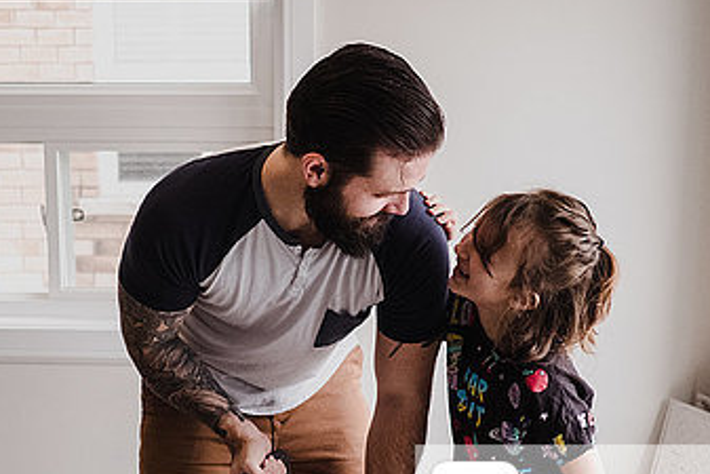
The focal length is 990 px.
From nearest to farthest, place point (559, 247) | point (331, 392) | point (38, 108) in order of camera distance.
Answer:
1. point (559, 247)
2. point (331, 392)
3. point (38, 108)

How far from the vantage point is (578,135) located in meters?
2.37

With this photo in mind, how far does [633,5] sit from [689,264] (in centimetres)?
62

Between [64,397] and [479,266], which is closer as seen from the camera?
[479,266]

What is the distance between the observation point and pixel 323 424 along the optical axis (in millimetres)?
1801

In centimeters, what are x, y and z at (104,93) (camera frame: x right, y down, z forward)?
(-61, -35, 238)

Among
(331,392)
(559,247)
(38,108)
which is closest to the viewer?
(559,247)

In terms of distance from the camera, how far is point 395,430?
66.0 inches

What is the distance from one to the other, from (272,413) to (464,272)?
0.44 m

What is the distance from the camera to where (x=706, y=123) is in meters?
2.37

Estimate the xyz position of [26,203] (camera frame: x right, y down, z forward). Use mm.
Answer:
(-830, -86, 2457)

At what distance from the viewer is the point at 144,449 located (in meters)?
1.74

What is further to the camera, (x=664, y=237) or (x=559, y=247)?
(x=664, y=237)

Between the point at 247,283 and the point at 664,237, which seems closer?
the point at 247,283

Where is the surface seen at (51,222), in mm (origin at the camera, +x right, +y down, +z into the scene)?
(-762, -38, 2447)

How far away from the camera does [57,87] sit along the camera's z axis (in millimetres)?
2396

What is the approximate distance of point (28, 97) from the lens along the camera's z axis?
2.38 m

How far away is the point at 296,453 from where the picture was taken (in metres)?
1.79

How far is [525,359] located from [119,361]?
1.17 meters

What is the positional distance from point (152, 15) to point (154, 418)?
3.61 ft

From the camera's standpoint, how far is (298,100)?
1.44 m

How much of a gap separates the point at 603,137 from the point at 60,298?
54.6 inches

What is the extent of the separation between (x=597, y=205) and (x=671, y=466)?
665 mm
